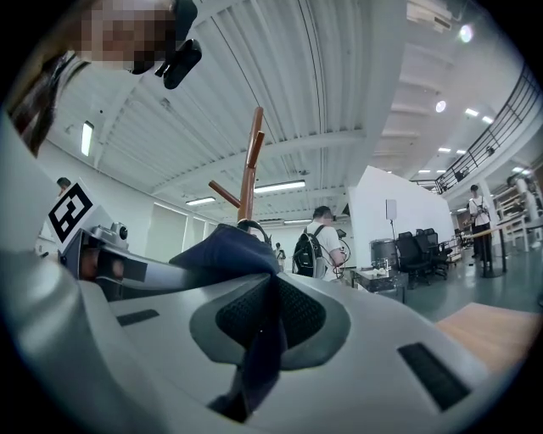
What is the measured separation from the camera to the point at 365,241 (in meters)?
2.641

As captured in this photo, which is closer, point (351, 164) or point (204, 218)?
point (351, 164)

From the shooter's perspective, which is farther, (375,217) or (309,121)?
(375,217)

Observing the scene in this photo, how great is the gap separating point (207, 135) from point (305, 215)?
433.2 cm

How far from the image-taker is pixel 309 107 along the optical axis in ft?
4.432

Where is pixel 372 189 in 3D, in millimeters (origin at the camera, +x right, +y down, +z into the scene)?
(2668, -663, 2904)

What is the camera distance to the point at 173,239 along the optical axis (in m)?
4.196

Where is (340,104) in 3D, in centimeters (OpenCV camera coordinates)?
(88.3, -142.2, 124.2)

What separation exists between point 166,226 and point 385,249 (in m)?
6.732

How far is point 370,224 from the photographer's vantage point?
2.681 metres

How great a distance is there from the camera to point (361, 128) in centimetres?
151.2

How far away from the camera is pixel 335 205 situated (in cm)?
463.5

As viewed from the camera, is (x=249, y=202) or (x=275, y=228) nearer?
(x=249, y=202)

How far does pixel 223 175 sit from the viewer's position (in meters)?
2.926

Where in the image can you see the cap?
(225, 250)

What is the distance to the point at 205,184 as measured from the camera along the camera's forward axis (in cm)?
326.8

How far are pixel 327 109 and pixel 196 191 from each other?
3.920 metres

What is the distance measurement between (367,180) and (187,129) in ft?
14.026
